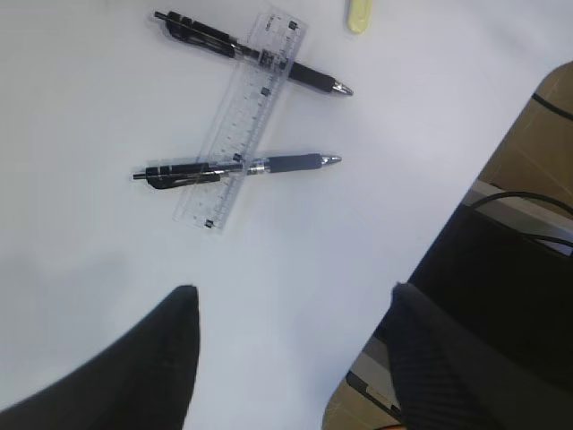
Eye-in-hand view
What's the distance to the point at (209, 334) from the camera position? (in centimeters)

32.1 cm, roughly.

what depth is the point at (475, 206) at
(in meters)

About 0.775 m from the camera.

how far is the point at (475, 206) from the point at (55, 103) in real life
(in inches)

Roughly 27.0 in in a straight line.

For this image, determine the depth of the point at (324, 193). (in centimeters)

It's roughly 33.1 cm from the lens.

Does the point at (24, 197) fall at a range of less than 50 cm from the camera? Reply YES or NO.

YES

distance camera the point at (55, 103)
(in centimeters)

About 30.0 cm from the camera.

